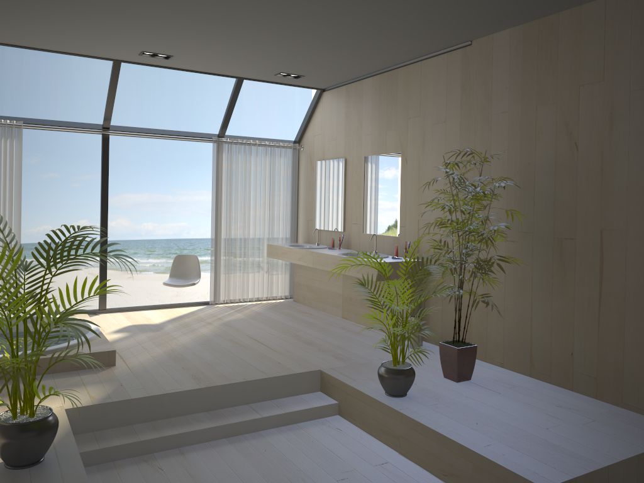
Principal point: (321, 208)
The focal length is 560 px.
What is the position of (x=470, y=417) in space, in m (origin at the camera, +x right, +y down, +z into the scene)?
(0.92, 1.30, 3.45)

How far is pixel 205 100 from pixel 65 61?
13.0 feet

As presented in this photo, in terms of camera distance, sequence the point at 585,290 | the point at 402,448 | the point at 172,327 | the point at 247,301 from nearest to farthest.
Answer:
1. the point at 402,448
2. the point at 585,290
3. the point at 172,327
4. the point at 247,301

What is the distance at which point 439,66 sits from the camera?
522 centimetres

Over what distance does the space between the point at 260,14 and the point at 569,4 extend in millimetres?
2261

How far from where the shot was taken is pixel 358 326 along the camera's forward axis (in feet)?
19.6

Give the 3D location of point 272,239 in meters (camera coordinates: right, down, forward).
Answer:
(-0.65, 0.41, 7.32)

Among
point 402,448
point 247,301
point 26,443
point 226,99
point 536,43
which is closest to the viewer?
point 26,443

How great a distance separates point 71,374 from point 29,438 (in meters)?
1.58

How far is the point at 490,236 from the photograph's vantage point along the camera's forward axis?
3.91 meters

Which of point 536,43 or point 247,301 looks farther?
point 247,301

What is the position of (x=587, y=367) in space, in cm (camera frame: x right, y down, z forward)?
(185, 111, 389)

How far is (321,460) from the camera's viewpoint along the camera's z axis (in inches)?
134

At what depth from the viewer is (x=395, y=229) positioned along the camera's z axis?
5757 mm

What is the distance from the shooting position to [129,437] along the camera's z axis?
346 centimetres

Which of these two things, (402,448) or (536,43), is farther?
(536,43)

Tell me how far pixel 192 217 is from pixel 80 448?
1389 centimetres

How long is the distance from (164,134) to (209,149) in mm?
10497

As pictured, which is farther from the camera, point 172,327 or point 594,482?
point 172,327

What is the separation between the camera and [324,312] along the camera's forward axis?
6696 millimetres

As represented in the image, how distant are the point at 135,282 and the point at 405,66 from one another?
1297cm

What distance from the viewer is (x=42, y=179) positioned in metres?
15.2

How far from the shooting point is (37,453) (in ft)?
8.78
